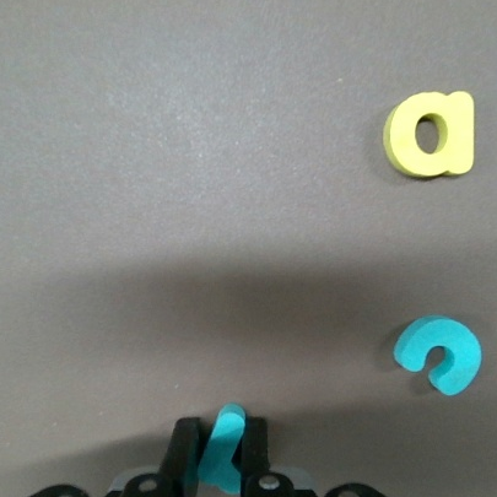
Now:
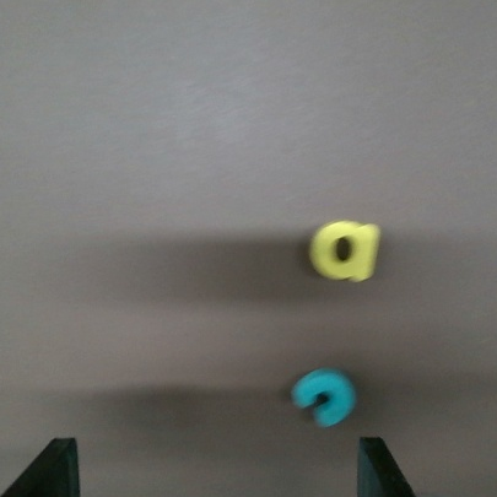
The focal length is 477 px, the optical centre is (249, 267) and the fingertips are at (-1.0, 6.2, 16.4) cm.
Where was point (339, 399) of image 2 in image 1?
[459, 354]
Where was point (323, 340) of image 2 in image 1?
[421, 272]
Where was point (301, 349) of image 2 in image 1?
[392, 290]
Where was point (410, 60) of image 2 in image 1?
out of view
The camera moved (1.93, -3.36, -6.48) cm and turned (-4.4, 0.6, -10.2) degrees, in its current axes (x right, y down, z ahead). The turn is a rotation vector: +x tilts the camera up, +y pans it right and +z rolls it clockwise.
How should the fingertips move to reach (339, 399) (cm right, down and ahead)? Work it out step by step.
Same point in image 1: (459, 354)
Lens distortion: small
With the camera's turn undone = (459, 354) rotated by (4.4, -0.6, 10.2) degrees = (435, 351)
Shift in x = 435 − 339 = 96 px
Pixels from centre = 435 − 249 = 186 px
Depth = (focal length × move right − pixels from centre × move ahead) / shift = (477 × 1.93 − 186 × (-6.48)) / 96 = (920.61 − (-1205.28)) / 96 = 2125.89 / 96 = 22.1 cm
Right of the camera = (x − centre x) × depth / focal length = (339 − 249) × 22.1 / 477 = 4.2 cm
Down from the camera = (y − centre y) × depth / focal length = (399 − 267) × 22.1 / 477 = 6.1 cm
Offset = (right, down, depth) − fingertips = (4.2, 6.1, 22.1) − (-1.0, 6.2, 16.4) = (5.2, -0.1, 5.7) cm
Is that point where the fingertips would close? no
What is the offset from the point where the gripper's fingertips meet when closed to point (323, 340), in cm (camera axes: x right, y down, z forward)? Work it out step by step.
Same point in image 1: (421, 272)
Lens distortion: small
With the camera's turn undone = (421, 272) rotated by (4.4, -0.6, 10.2) degrees = (415, 265)
Shift in x = 415 − 323 = 92 px
Pixels from centre = 415 − 249 = 166 px
Depth = (focal length × move right − pixels from centre × move ahead) / shift = (477 × 1.93 − 166 × (-6.48)) / 92 = (920.61 − (-1075.68)) / 92 = 1996.29 / 92 = 21.7 cm
Right of the camera = (x − centre x) × depth / focal length = (323 − 249) × 21.7 / 477 = 3.4 cm
Down from the camera = (y − centre y) × depth / focal length = (340 − 267) × 21.7 / 477 = 3.3 cm
Offset = (right, down, depth) − fingertips = (3.4, 3.3, 21.7) − (-1.0, 6.2, 16.4) = (4.4, -2.9, 5.3) cm
Is that point where the fingertips would close? no
